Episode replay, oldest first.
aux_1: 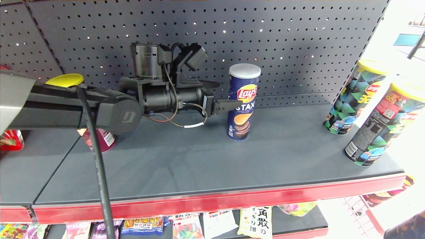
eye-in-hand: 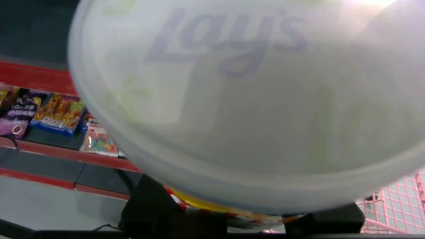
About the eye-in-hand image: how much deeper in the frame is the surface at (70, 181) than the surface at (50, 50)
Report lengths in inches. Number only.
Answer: 28.3
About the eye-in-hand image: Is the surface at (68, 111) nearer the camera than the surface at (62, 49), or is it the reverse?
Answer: surface at (62, 49)
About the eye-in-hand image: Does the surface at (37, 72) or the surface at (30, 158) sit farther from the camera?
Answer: surface at (30, 158)
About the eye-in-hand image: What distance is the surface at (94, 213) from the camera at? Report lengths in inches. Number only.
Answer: 41.2
